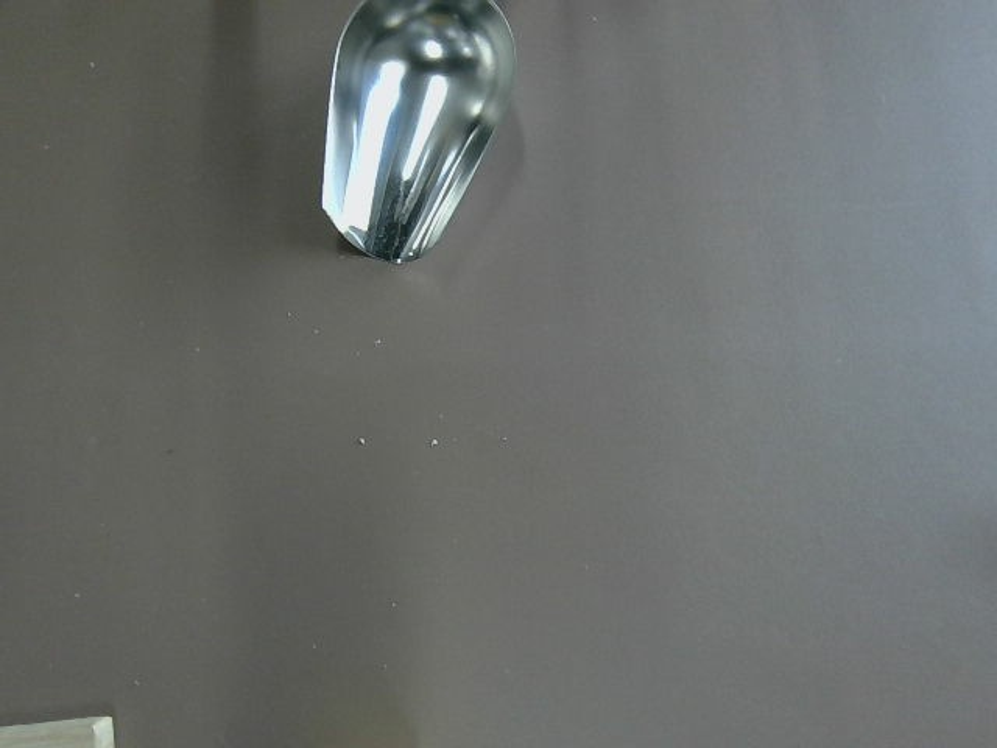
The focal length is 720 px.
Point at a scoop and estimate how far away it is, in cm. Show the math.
Pixel: (407, 125)
Opposite edges: (326, 114), (491, 138)
Size in pixels = sqrt((491 - 326)^2 + (138 - 114)^2) = 167 px
Physical size ≈ 8.9 cm
Distance from the camera = focal length * physical size / size in pixels = 720 * 8.9 / 167 = 38.4 cm
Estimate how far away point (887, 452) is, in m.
0.379
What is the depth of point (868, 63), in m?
0.412
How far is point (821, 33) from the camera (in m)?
0.416
